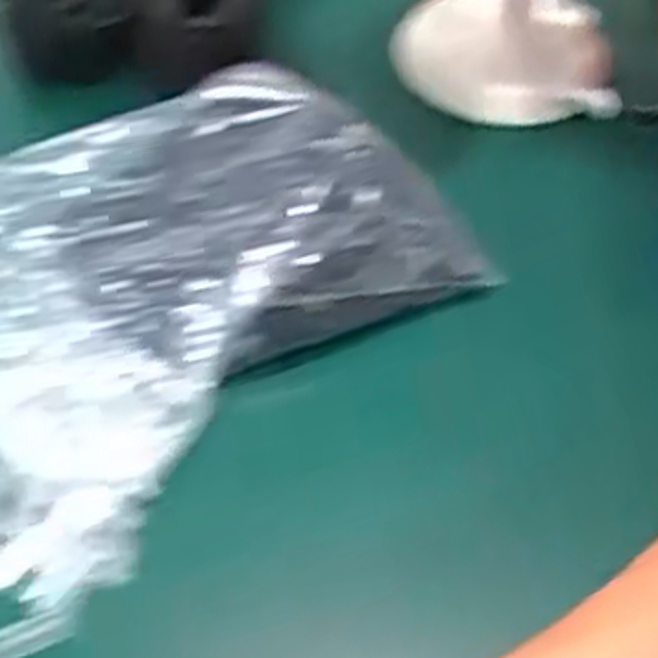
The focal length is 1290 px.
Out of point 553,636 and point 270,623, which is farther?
point 270,623

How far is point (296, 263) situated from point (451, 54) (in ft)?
0.96

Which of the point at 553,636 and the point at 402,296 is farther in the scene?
the point at 402,296

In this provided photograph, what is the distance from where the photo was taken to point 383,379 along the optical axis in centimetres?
90.1

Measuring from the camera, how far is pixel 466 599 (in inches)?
36.70

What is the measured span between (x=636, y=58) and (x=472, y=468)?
0.47m

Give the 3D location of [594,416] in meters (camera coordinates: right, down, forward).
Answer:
(0.193, 0.064, 0.940)

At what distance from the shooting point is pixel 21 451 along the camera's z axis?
0.81 meters

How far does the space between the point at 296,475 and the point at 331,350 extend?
89mm

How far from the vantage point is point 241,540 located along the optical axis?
889 mm

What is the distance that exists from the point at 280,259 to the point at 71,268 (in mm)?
138

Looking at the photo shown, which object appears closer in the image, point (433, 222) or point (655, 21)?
point (433, 222)

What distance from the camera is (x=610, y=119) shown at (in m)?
1.03

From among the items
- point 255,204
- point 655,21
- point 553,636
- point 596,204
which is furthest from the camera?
point 655,21

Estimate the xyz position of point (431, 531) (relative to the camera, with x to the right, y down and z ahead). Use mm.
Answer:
(73, 143, 927)

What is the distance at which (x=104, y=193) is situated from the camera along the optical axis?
891mm

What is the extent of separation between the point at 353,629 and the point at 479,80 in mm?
443

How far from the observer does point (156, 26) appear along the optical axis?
1033mm

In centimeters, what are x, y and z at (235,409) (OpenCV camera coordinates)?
(-6.2, 5.3, 86.9)

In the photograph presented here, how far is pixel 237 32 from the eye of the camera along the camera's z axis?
3.576 feet

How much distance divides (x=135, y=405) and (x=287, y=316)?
4.67 inches

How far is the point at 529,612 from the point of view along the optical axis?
0.94 m

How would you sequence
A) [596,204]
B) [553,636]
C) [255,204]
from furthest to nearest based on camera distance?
[596,204] → [255,204] → [553,636]
